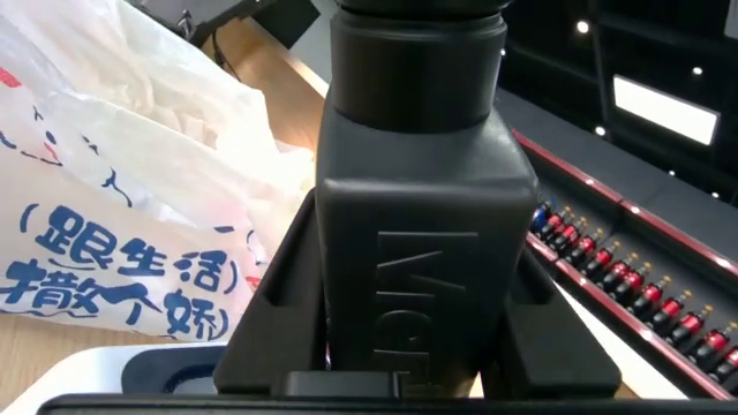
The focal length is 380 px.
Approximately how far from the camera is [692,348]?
1395 mm

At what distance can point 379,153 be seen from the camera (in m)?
0.06

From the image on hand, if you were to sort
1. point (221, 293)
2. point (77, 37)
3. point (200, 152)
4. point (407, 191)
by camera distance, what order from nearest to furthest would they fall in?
point (407, 191), point (200, 152), point (221, 293), point (77, 37)

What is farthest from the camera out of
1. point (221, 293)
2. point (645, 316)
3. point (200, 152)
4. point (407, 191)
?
point (645, 316)

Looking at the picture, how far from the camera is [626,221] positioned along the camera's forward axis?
5.652ft

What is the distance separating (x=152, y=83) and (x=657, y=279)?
6.302ft

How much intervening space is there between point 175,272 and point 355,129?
174mm

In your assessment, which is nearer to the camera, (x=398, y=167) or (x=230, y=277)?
(x=398, y=167)

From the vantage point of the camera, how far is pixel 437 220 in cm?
6.1

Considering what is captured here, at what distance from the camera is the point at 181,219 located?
0.632ft

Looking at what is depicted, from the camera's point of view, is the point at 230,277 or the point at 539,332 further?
the point at 230,277

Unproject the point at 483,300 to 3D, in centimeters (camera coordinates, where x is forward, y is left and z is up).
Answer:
(7.2, -2.2, -1.8)

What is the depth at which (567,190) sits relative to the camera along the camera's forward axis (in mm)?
1950

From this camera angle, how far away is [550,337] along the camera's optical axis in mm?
74

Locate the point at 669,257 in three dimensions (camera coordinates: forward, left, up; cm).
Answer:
(159.3, -129.3, -21.5)

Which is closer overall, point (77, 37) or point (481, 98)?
point (481, 98)

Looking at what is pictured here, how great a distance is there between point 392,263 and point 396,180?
0.02 metres

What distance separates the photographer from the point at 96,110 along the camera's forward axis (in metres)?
0.14

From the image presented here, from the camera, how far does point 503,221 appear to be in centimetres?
6.1

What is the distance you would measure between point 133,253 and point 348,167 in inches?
7.01

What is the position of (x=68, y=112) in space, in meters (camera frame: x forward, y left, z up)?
(0.147, 0.118, 0.038)

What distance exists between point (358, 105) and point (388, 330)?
1.79 inches
